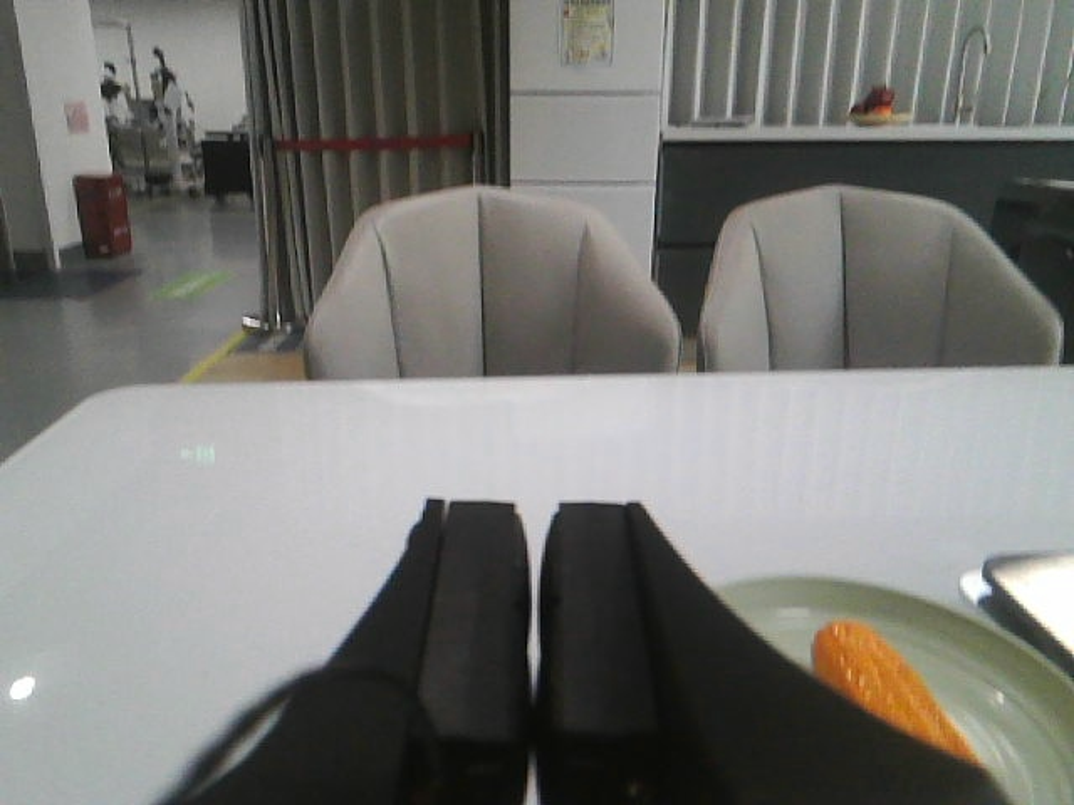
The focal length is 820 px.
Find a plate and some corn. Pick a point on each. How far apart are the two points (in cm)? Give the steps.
Plate: at (1009, 700), depth ≈ 38.0 cm
Corn: at (856, 661), depth ≈ 36.2 cm
Gap across the image ≈ 8.1 cm
Depth gap = 38.0 − 36.2 = 1.8 cm
Distance = √(gap across the image² + depth gap²) = √(8.1² + 1.8²) = 8.3 cm
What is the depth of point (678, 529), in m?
0.57
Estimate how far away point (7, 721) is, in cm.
39.2
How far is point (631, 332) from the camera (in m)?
1.10
